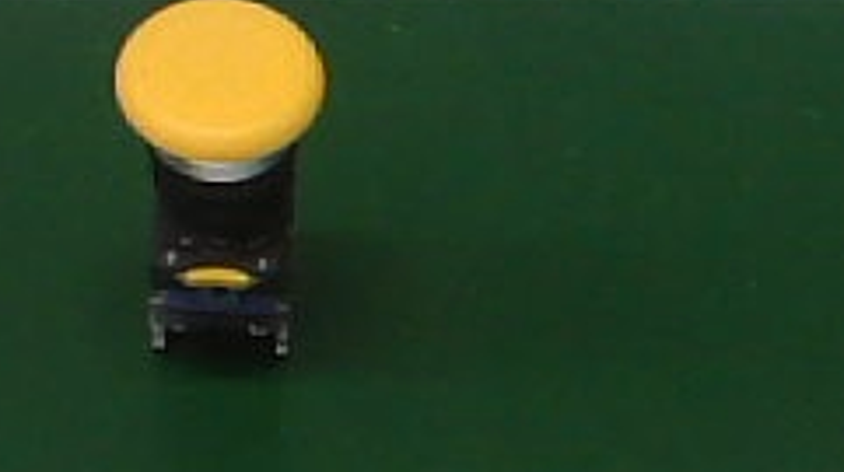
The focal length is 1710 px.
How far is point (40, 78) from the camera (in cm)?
40.6
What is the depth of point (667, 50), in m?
0.425
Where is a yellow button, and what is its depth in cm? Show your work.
Location: (218, 78)
Endpoints: (117, 82), (323, 82)
Span in pixels = 323 - 117 = 206 px
Physical span: about 3.6 cm
Depth = focal length * physical span / span in pixels = 1710 * 3.6 / 206 = 29.9 cm
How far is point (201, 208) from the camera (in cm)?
32.2
